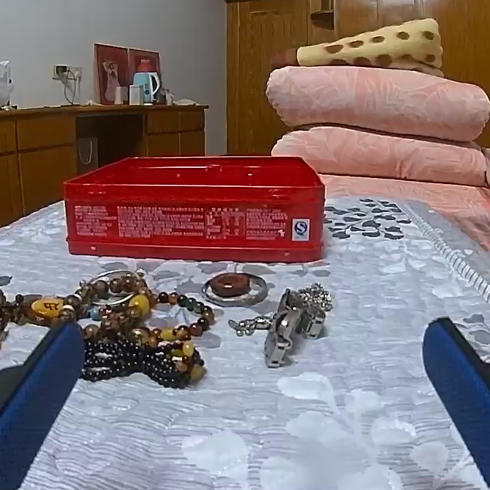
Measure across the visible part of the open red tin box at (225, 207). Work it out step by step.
Actual size ≈ 23.9 cm
Edges: (64, 203), (324, 211)
Size in the image = √((324 − 64)² + (211 − 203)²) = 260 px
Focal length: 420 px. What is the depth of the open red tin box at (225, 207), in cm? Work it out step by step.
Distance = focal length × actual size ÷ size in the image = 420 × 23.9 ÷ 260 = 38.6 cm
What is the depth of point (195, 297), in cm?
29.7
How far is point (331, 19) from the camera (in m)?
3.54
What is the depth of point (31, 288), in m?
0.29
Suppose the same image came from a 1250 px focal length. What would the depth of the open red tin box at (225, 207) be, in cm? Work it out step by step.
Distance = focal length × actual size ÷ size in the image = 1250 × 23.9 ÷ 260 = 114.9 cm
